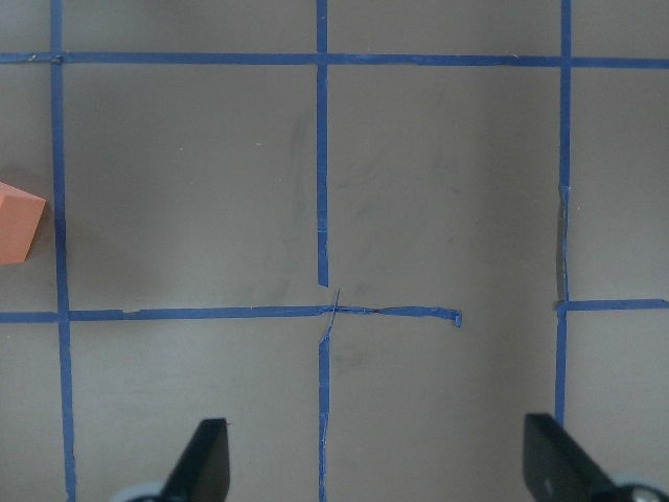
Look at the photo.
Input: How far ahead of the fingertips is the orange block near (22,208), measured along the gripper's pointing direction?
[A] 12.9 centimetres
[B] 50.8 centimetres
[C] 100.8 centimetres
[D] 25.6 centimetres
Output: [D]
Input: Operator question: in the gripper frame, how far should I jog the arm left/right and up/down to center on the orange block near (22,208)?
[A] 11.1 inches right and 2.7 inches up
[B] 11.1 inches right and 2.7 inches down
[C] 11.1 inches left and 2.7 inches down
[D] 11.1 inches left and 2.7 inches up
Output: [D]
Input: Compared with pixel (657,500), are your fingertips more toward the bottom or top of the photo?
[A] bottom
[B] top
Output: [B]
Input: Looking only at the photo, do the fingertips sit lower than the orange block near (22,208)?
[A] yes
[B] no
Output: [A]
